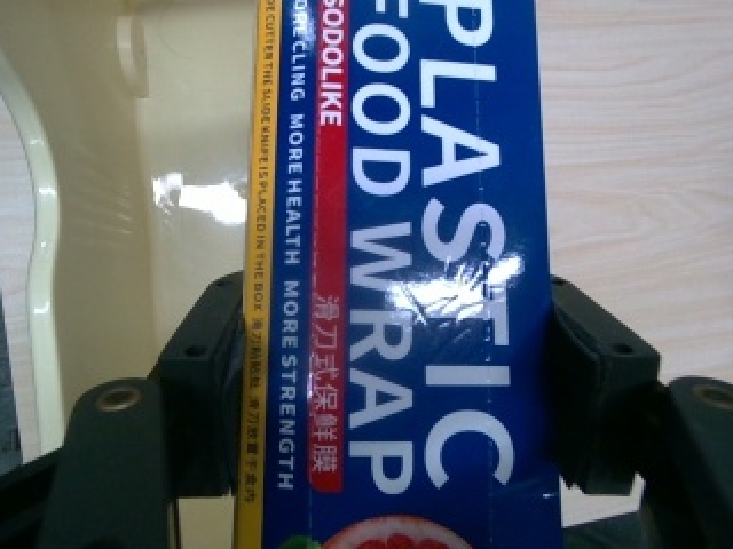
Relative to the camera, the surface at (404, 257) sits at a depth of 3.4 inches.
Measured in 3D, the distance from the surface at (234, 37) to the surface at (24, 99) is 7.9 inches.
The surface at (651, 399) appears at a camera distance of 3.0 inches.
